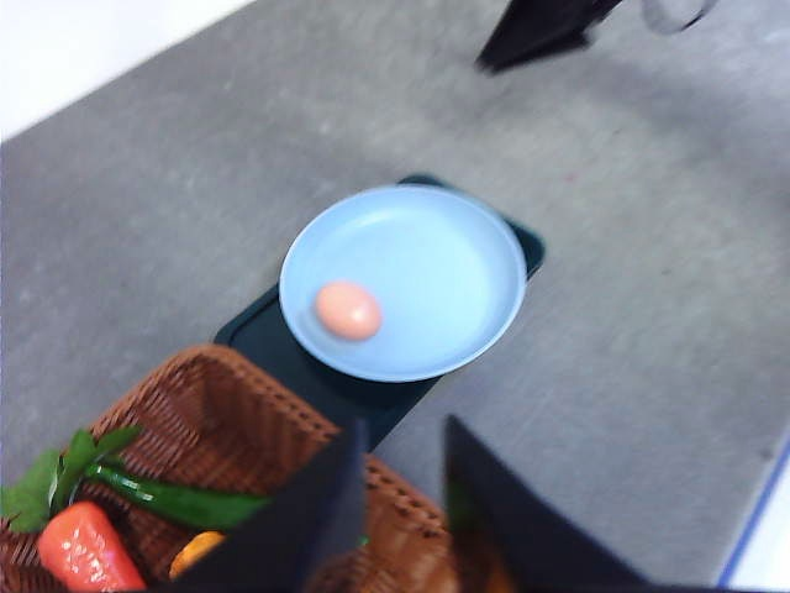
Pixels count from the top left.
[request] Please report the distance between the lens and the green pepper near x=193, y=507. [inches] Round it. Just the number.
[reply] 14
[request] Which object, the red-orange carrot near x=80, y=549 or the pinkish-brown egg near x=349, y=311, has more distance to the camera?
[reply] pinkish-brown egg
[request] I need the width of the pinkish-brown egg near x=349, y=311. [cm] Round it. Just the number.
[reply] 6
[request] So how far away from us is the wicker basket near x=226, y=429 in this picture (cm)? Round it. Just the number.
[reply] 41
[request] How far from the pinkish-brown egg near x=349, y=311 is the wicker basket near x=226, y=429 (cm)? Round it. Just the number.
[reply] 12
